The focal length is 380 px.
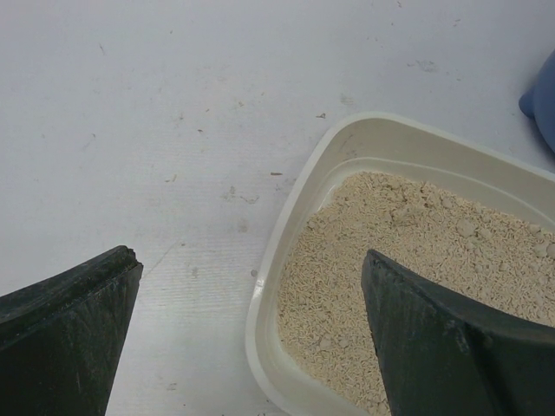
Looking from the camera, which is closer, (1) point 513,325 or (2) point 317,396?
(1) point 513,325

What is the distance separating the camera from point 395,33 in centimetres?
49.4

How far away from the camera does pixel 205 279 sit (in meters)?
0.36

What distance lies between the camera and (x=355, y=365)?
0.35 meters

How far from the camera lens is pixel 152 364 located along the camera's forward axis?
33.4cm

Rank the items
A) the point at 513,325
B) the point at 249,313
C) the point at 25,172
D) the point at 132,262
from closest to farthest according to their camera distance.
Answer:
1. the point at 513,325
2. the point at 132,262
3. the point at 249,313
4. the point at 25,172

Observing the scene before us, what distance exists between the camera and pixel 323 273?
376 millimetres

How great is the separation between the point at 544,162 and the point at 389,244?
226 millimetres

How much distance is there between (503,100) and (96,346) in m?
0.53

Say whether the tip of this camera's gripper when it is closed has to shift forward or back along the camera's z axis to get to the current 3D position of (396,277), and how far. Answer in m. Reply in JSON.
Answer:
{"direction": "back", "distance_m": 0.037}

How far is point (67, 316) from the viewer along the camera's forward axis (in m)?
0.09

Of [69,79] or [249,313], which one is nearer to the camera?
[249,313]

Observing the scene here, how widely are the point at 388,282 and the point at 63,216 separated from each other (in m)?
0.35

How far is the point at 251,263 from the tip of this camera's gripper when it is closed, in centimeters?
22.9

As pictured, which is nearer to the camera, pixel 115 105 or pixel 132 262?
pixel 132 262

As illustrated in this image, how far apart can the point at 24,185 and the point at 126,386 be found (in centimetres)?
22.8

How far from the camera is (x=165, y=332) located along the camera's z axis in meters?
0.34

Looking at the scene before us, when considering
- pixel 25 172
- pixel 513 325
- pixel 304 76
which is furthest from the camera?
pixel 304 76

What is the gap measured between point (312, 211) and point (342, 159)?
65mm

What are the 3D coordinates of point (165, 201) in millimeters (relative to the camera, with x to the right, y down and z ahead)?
(-117, -7, 385)

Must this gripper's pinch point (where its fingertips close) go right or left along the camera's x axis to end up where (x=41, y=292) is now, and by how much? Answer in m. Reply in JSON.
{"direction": "left", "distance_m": 0.048}

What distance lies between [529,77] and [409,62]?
15.7 cm

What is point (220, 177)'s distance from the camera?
401 millimetres

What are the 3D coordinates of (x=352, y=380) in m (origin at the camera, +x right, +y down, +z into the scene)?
(0.069, 0.160, 0.347)

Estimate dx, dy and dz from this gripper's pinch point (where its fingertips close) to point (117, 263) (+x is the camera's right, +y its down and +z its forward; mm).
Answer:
(-42, 0, -24)

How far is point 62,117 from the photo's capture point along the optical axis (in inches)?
15.90

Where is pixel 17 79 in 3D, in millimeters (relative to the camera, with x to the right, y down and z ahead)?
(-298, -148, 414)
